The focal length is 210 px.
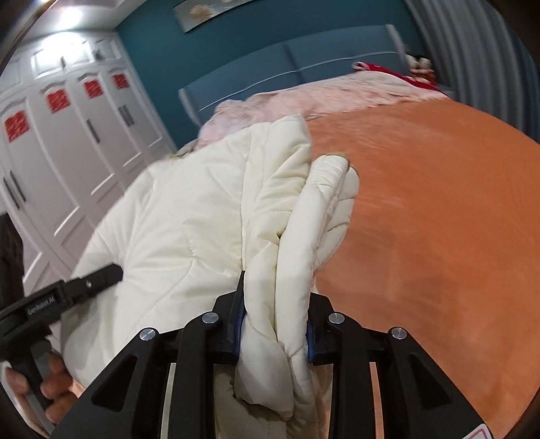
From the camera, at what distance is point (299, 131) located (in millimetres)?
152

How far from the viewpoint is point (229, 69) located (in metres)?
1.31

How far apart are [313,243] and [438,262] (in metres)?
0.27

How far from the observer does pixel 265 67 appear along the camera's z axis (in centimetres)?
128.1

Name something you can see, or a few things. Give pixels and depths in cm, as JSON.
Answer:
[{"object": "orange bedspread", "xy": [438, 219], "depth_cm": 28.5}, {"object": "pink blanket", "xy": [320, 97], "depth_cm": 105.4}]

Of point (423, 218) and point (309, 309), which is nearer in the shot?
point (309, 309)

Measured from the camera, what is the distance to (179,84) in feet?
4.75

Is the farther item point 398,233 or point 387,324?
point 398,233

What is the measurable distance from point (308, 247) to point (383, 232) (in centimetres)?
28.7

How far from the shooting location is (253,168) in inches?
6.48

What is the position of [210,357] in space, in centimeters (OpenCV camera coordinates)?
(-2.2, 4.8, 6.5)

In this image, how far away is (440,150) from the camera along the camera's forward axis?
425 mm

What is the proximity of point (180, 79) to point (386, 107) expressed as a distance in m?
1.69

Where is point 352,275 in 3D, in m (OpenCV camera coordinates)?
(0.123, 0.072, 0.294)

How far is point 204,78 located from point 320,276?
5.910 ft

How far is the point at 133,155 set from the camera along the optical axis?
138.7 centimetres

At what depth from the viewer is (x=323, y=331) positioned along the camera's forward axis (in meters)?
0.08
